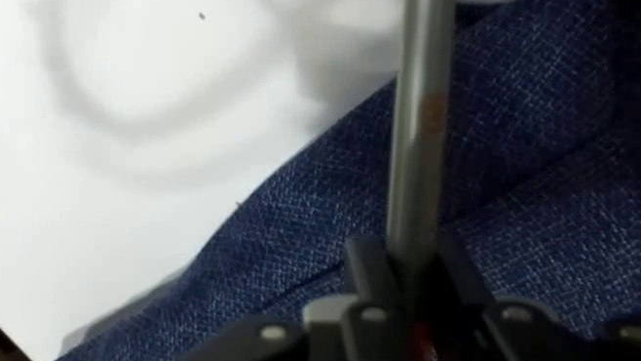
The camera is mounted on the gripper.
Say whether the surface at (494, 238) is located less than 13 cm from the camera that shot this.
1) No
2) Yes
1)
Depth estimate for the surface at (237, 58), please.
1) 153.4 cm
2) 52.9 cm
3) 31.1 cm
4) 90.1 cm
3)
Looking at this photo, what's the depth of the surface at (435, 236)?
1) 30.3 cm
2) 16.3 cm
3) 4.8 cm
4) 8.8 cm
2)
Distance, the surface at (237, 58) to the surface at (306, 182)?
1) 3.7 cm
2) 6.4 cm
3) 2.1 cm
2)
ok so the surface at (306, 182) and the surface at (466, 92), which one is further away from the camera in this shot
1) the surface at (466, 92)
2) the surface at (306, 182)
2)
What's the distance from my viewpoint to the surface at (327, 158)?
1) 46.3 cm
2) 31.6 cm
2)
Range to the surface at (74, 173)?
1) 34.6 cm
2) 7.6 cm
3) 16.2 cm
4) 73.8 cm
1)
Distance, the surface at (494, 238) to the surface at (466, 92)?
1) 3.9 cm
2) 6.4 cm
2)
